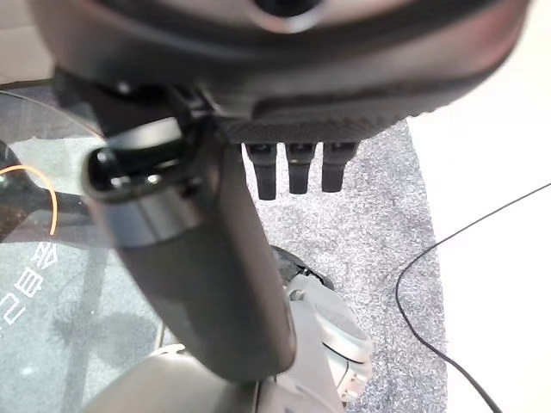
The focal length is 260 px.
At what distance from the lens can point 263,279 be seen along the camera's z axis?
0.242 feet

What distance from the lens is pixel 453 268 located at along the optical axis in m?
0.53

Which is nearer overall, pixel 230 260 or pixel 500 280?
pixel 230 260

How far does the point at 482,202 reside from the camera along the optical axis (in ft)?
1.82

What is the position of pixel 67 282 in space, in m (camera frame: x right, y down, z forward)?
(-0.478, 0.158, 0.599)

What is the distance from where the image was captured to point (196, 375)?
0.391 feet

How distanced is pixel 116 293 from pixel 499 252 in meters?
0.83

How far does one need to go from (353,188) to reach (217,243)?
0.56 m

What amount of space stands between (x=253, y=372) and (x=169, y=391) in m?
0.05

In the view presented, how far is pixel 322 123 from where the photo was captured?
65 millimetres

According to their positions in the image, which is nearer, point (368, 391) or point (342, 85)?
point (342, 85)

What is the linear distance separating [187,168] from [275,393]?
11.0 cm

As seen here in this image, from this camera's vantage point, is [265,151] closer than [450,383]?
Yes

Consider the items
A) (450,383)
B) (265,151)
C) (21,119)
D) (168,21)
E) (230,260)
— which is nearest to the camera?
(168,21)

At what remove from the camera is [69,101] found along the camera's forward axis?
0.05 metres

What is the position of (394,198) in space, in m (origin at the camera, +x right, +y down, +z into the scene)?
(0.264, -0.035, 0.570)

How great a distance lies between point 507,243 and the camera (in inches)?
21.08

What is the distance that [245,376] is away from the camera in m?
0.09

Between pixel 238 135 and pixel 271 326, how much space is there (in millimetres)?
57

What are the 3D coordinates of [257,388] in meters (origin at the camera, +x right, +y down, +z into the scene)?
(-0.007, 0.077, 0.115)

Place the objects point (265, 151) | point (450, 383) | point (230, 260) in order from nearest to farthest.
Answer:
point (230, 260) → point (265, 151) → point (450, 383)

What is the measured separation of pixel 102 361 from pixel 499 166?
0.96 metres

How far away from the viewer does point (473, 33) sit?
0.04 m
